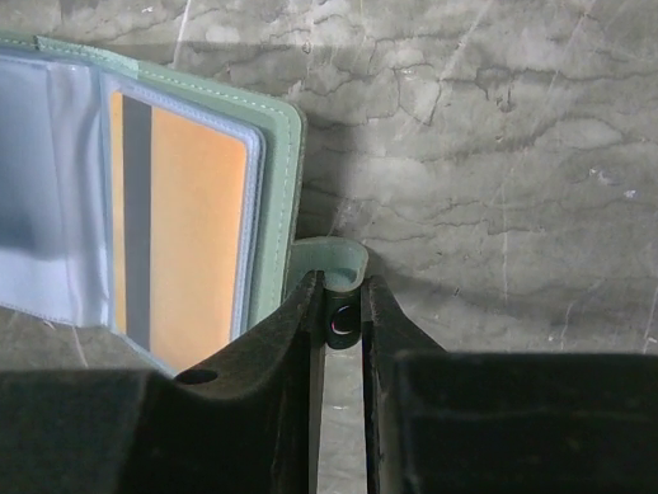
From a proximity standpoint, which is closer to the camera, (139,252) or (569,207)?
(569,207)

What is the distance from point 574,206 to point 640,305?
0.119 feet

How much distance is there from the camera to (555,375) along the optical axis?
32mm

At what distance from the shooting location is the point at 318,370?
4.72 inches

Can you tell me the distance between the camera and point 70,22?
0.506 ft

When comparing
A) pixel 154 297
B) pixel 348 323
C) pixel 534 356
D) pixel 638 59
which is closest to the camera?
pixel 534 356

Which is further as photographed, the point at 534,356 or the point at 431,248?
the point at 431,248

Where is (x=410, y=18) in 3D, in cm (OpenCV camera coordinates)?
(2.1, -5.9, 12.5)

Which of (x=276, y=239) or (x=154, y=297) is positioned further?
(x=154, y=297)

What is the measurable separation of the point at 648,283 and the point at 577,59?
0.217ft

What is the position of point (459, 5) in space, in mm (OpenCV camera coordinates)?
(33, -61, 121)

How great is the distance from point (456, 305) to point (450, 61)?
0.239ft

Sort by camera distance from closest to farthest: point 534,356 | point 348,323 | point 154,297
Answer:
point 534,356 → point 348,323 → point 154,297

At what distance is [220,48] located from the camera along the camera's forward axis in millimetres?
144

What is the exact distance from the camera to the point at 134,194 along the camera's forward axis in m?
0.154

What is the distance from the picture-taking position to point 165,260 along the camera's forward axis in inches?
6.09

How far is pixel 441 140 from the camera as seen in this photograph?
13.6 centimetres

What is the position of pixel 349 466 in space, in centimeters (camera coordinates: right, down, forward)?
(0.8, 8.5, 19.6)

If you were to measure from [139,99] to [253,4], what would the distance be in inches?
1.62

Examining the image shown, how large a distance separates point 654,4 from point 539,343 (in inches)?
3.85

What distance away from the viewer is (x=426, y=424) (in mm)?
32

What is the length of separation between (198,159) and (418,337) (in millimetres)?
75

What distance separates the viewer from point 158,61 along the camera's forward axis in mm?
151
